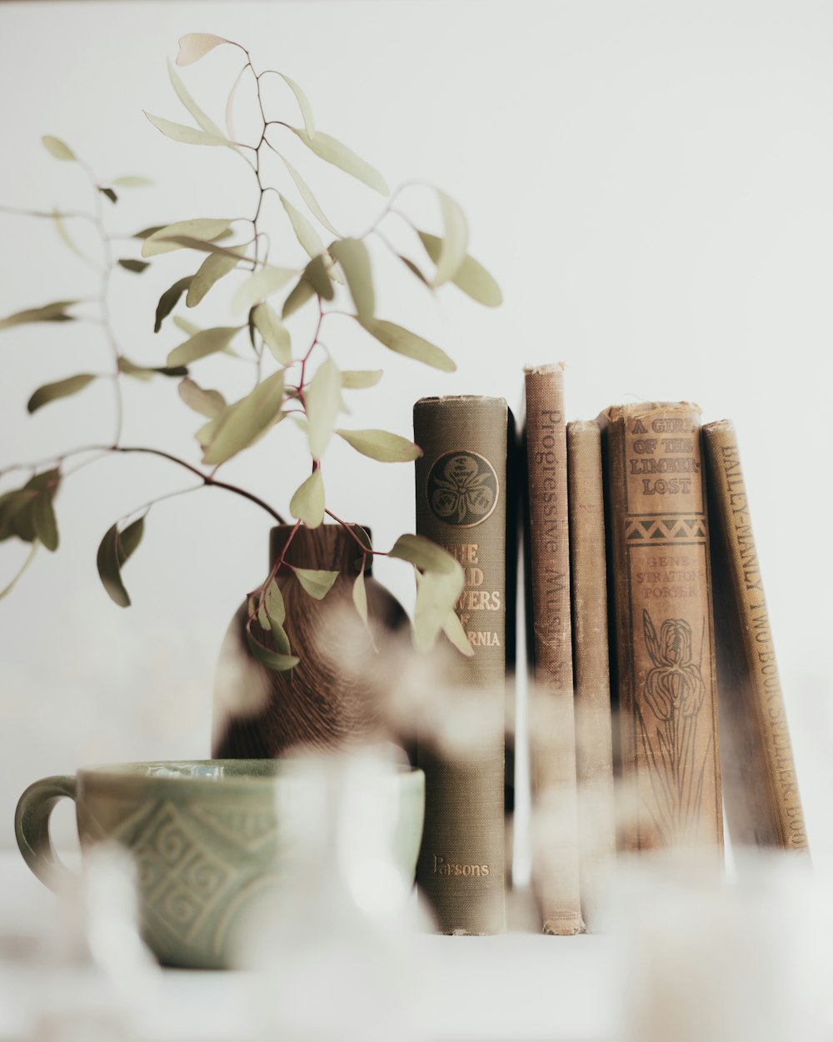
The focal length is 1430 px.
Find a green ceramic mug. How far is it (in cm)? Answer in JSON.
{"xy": [199, 838], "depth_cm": 44.9}
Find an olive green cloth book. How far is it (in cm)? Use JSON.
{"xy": [480, 616], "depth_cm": 52.9}
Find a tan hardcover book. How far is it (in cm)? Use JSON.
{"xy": [553, 655], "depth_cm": 52.8}
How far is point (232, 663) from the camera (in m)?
0.56
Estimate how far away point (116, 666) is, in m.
0.71
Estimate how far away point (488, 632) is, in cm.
52.9
